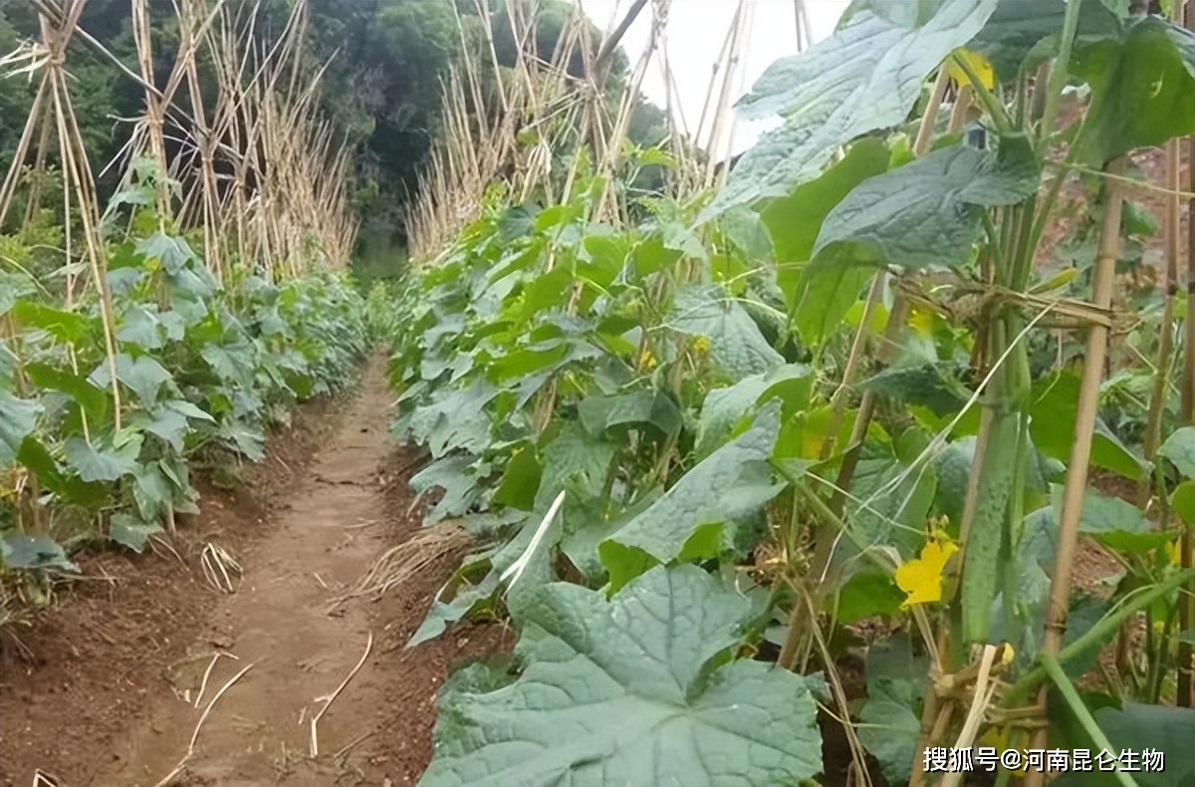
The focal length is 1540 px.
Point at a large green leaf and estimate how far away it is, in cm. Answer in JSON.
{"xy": [927, 207], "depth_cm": 122.2}
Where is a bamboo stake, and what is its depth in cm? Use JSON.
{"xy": [1082, 439], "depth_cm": 122.8}
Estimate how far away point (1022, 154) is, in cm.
120.2
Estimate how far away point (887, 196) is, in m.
1.254
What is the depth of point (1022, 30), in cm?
125.8
